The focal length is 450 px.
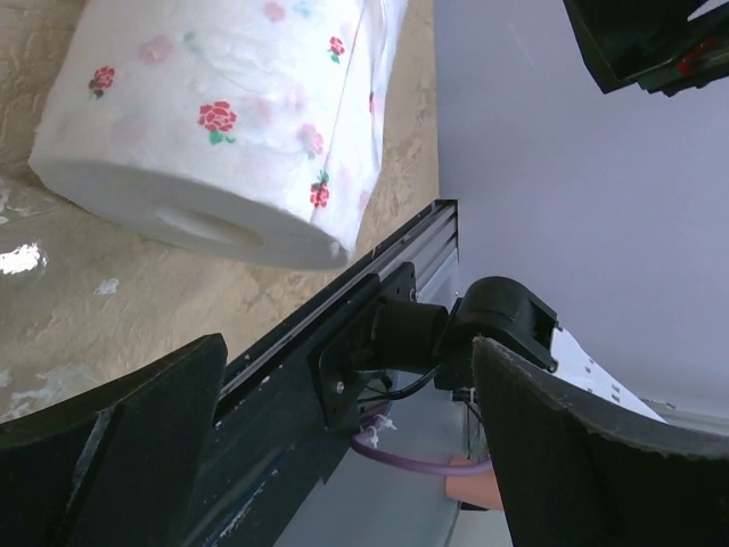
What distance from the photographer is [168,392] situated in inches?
4.20

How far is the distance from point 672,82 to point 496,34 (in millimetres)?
375

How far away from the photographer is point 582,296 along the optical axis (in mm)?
617

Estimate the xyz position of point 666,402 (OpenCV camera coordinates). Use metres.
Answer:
(0.420, 0.179, 0.624)

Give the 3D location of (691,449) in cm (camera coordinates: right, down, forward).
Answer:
(4.5, 2.4, 6.2)

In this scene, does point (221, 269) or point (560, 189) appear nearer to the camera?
point (221, 269)

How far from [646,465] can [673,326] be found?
0.634m

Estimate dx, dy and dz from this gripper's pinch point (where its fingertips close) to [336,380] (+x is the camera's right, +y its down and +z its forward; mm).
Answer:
(-19, 56, 201)

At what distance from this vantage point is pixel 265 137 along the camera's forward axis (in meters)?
0.122

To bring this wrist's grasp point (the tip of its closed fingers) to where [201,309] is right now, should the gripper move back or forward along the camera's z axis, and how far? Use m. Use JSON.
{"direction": "forward", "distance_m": 0.083}

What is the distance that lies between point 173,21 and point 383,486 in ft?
1.545

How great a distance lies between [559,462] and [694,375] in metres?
0.653

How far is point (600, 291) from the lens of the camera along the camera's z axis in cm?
60.3

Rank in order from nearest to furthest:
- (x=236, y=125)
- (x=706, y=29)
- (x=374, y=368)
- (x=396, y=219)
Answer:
1. (x=236, y=125)
2. (x=706, y=29)
3. (x=374, y=368)
4. (x=396, y=219)

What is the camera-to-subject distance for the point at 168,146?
0.378ft

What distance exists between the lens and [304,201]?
129 mm

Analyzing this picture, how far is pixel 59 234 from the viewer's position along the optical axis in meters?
0.164

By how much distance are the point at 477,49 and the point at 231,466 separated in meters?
0.533

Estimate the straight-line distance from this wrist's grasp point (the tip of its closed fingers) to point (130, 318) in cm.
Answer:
10.8

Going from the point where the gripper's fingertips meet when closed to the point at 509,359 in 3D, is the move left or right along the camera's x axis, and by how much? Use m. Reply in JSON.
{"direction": "right", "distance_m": 0.045}

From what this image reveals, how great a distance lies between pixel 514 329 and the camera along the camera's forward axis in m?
0.317

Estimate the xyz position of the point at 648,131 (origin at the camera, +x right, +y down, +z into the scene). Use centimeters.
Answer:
(32.0, -16.8, 50.7)

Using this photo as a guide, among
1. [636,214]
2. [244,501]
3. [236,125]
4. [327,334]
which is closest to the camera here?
[236,125]

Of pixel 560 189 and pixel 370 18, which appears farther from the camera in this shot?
pixel 560 189

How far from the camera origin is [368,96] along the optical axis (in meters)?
0.152

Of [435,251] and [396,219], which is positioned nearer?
[396,219]

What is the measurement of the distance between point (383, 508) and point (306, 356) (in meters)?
0.264
